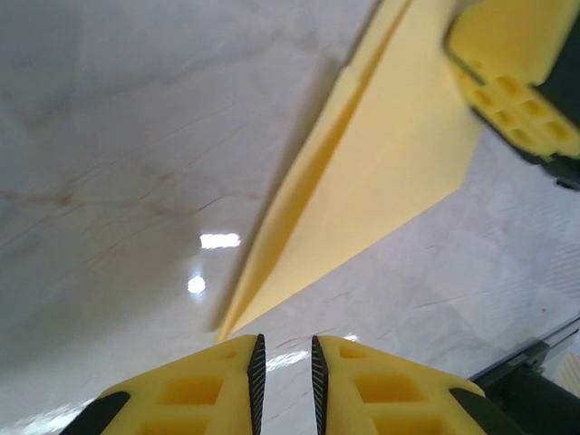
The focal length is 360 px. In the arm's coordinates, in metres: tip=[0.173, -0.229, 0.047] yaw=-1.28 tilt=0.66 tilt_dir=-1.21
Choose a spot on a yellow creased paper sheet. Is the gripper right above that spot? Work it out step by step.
Yellow creased paper sheet: pixel (390, 147)
Spot straight below the gripper: (224, 294)
Error right in the picture ≈ 0.075 m
Error up in the picture ≈ 0.038 m
Picture right, in the arm's axes = (cos(yaw), sin(yaw)) = (cos(-1.28), sin(-1.28)) = (0.287, -0.958)
Picture up, in the arm's axes = (-sin(yaw), cos(yaw)) = (0.958, 0.287)
Move = error right · picture right + error up · picture up = 0.075 · (0.287, -0.958) + 0.038 · (0.958, 0.287) = (0.058, -0.061) m
New position = tip + move = (0.173, -0.229) + (0.058, -0.061) = (0.231, -0.290) m
Length of the move = √(0.058² + (-0.061)²) = 0.084 m
Lined up (within 0.02 m)? 0.084 ≥ 0.02, so no
